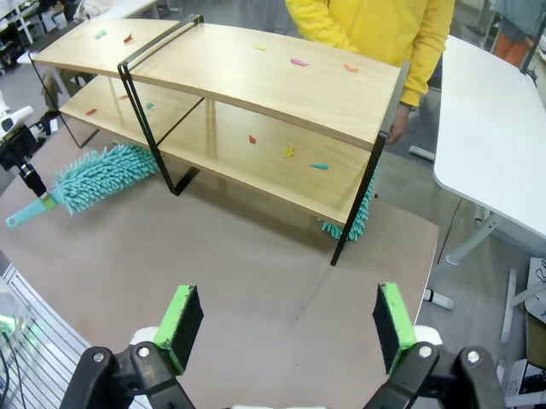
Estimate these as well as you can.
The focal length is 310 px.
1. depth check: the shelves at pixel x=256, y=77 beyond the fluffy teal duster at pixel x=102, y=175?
no
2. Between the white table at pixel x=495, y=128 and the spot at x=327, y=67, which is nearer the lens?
The spot at x=327, y=67, by the look of it.
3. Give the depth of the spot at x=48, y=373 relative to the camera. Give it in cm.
47.9 cm, roughly.
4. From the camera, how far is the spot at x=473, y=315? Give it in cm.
119.0 cm or so.
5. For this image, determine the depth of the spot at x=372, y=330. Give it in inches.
21.1 in from the camera.
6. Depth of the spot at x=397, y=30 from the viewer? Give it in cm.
The spot at x=397, y=30 sits about 58.6 cm away.
